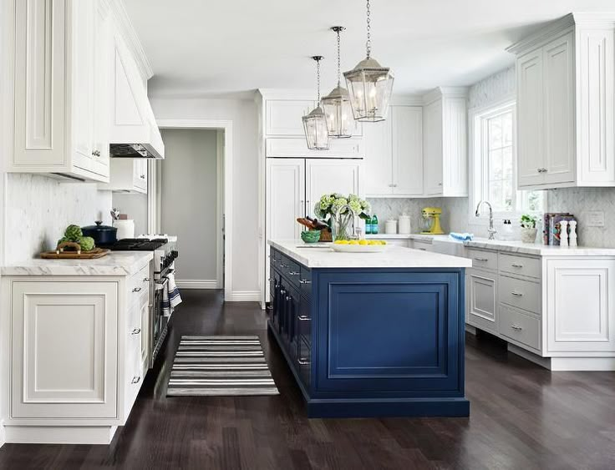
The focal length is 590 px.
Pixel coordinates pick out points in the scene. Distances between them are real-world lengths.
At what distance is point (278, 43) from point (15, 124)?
290cm

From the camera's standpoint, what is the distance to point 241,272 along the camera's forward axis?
759cm

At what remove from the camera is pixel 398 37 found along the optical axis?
5082mm

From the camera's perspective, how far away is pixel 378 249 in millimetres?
3846

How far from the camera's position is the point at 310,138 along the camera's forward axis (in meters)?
4.77

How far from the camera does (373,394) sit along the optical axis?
127 inches

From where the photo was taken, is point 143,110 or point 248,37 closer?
point 143,110

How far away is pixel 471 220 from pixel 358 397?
4.06 meters

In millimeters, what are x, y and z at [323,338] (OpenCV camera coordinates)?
(88, 558, 3174)

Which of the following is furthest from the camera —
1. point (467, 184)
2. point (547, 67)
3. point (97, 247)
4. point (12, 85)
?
point (467, 184)

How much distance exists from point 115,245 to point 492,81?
4302 millimetres

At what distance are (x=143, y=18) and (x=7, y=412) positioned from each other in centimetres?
311

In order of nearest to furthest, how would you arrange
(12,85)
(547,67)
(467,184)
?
(12,85) < (547,67) < (467,184)

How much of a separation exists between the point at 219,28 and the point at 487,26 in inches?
85.6

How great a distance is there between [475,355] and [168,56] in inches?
153

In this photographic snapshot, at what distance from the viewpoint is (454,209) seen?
7.28 metres

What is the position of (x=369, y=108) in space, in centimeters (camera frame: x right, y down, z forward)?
(36, -74, 342)

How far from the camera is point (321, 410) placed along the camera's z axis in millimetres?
3176

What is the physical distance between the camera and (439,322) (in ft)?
10.7

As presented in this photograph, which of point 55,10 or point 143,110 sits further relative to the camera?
point 143,110

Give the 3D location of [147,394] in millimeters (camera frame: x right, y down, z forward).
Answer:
(-983, 980, 3621)

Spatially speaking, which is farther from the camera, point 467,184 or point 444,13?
point 467,184

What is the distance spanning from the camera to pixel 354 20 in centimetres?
463
